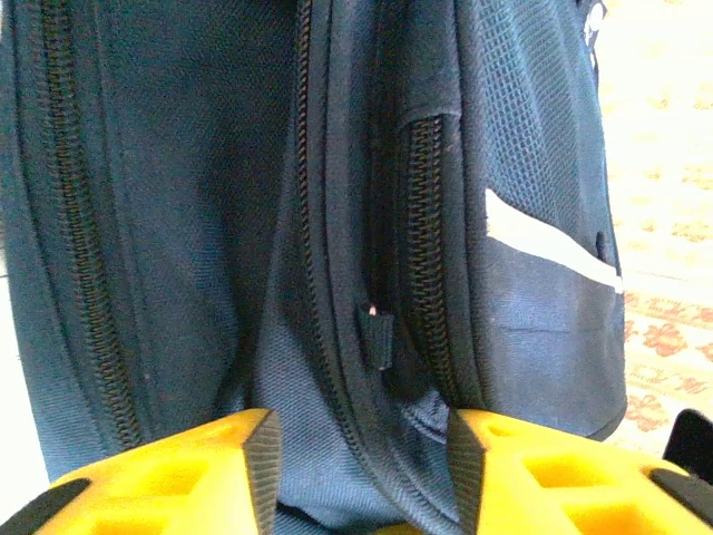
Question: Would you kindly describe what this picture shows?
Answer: A close-up of a dark blue fabric bag with several zips and a pale stripe, seen between the yellow fingers of a gripper, with a pale surface with reddish patterns to the right.

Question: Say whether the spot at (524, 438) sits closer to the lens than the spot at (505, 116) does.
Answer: yes

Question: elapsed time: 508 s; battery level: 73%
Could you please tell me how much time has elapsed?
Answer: 508 s

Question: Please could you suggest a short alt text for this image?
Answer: Yellow gripper fingers by a dark blue zipped bag

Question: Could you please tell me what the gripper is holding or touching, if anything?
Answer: Possibly part of a dark blue bag

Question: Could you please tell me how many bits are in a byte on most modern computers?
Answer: Eight

